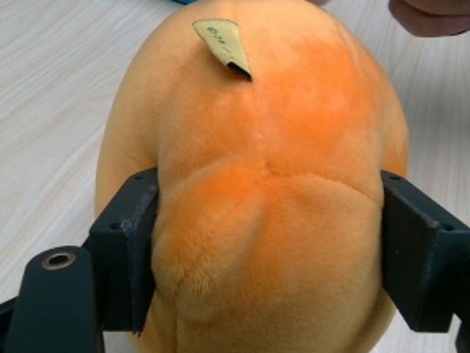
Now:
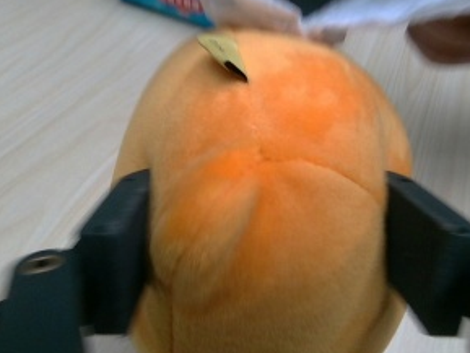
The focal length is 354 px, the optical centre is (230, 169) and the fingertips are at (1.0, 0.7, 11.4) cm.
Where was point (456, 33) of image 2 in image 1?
out of view
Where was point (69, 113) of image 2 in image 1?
[46, 91]
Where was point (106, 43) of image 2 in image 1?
[84, 19]
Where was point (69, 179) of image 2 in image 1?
[48, 160]
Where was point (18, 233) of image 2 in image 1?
out of view
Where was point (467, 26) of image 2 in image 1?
out of view
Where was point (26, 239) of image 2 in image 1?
[5, 222]
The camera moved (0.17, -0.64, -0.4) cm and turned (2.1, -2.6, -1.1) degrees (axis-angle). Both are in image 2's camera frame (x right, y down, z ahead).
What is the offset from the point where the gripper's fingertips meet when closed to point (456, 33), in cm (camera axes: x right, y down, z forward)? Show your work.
Match in image 1: out of view, so can't triangulate
Depth ~ 16.3 cm
Right of the camera = (x - centre x) * depth / focal length = (456 - 230) * 16.3 / 354 = 10.4 cm
Down from the camera = (y - centre y) * depth / focal length = (33 - 169) * 16.3 / 354 = -6.3 cm
Offset = (right, down, depth) - fingertips = (10.4, -6.3, 16.3) - (1.0, 0.7, 11.4) = (9.4, -7.0, 4.9) cm
Between the fingers? no
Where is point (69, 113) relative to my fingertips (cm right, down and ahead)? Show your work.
Match in image 1: (46, 91)
Lens distortion: small
With the camera's turn undone = (46, 91) rotated by (-2.1, 2.6, 1.1) degrees = (69, 103)
Disparity in y = 103 - 113 = -10 px
Pixels from centre = 103 - 169 = -66 px
Depth = (focal length * move down - pixels from centre * move ahead) / disparity = (354 * (-0.64) - (-66) * (-0.4)) / (-10) = (-226.56 - 26.4) / (-10) = -252.96 / (-10) = 25.3 cm
Right of the camera = (x - centre x) * depth / focal length = (69 - 230) * 25.3 / 354 = -11.5 cm
Down from the camera = (y - centre y) * depth / focal length = (113 - 169) * 25.3 / 354 = -4.0 cm
Offset = (right, down, depth) - fingertips = (-11.5, -4.0, 25.3) - (1.0, 0.7, 11.4) = (-12.5, -4.7, 13.9) cm
Between the fingers? no
